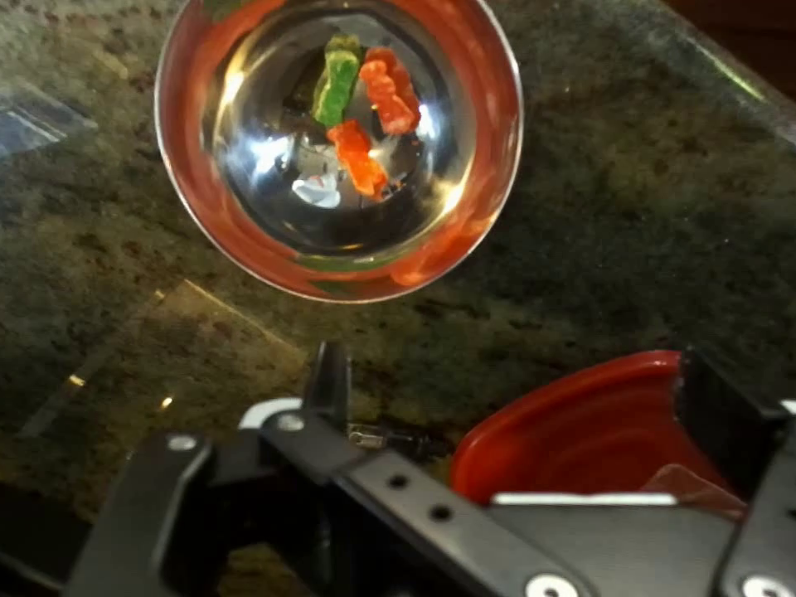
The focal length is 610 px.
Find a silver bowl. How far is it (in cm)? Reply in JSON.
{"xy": [343, 247], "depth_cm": 26.7}
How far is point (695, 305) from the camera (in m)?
0.282
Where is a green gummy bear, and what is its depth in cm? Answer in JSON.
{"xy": [332, 96], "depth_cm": 24.5}
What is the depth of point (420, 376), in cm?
31.1
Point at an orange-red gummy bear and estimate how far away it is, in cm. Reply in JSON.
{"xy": [347, 135], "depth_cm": 25.2}
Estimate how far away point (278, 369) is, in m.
0.317
